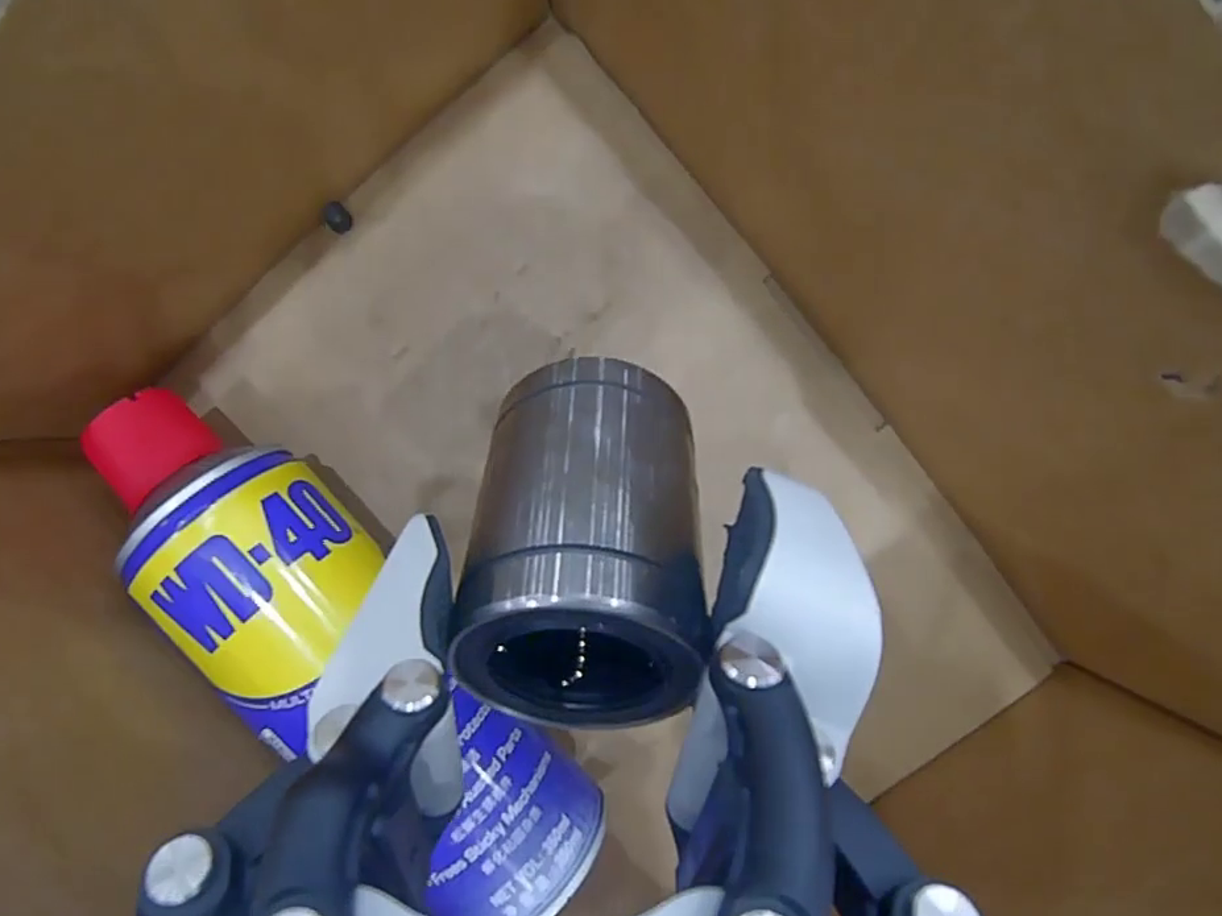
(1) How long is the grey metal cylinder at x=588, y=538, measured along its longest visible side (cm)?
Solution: Roughly 7.3 cm.
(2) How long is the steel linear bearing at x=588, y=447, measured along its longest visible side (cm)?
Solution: Roughly 7.3 cm.
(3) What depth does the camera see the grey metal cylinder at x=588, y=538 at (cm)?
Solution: Roughly 10.4 cm.
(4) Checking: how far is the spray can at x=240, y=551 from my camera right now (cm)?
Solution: Roughly 16.7 cm.
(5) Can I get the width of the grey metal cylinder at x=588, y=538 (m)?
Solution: Roughly 0.042 m.
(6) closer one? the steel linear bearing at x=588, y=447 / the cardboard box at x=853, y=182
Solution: The steel linear bearing.
